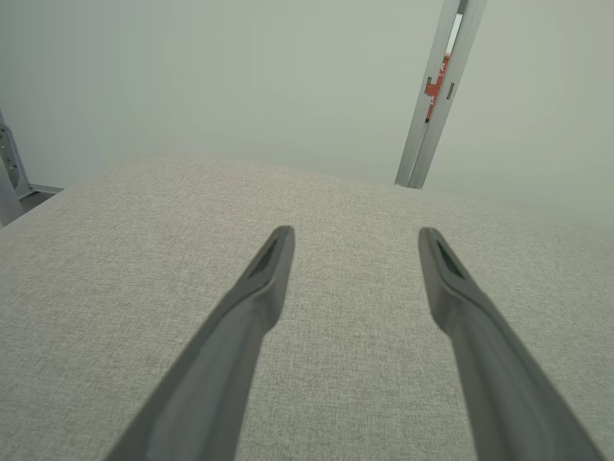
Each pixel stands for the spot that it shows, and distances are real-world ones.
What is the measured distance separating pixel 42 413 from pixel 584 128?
993 millimetres

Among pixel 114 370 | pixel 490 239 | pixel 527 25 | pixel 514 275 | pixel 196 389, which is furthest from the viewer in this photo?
pixel 527 25

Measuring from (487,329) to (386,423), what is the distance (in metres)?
0.15

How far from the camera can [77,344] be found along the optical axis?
21.3 centimetres

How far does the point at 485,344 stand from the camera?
6.3cm

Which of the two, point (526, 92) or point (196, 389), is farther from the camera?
point (526, 92)

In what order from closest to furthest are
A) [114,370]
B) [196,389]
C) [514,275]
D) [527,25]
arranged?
[196,389] → [114,370] → [514,275] → [527,25]

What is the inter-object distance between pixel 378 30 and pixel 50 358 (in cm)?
70.2

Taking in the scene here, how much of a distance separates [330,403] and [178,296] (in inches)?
5.34

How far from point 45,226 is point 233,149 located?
517 mm

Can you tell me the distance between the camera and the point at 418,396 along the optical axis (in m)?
0.20

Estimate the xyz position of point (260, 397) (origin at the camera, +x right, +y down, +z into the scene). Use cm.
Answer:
(-2.7, 10.0, 19.3)

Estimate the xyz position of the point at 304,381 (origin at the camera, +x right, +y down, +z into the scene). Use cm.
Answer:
(-0.1, 9.6, 20.1)

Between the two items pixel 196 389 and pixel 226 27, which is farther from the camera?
pixel 226 27

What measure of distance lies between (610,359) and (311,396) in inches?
9.73

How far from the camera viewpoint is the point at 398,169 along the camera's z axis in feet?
2.51

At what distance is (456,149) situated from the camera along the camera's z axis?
28.28 inches

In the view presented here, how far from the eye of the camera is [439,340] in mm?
230

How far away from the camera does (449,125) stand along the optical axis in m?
0.69

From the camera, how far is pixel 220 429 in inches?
2.44

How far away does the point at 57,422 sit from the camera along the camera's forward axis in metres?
0.18

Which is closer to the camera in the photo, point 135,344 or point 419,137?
point 135,344

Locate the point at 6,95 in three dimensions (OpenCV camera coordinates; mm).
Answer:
(-715, -323, 781)
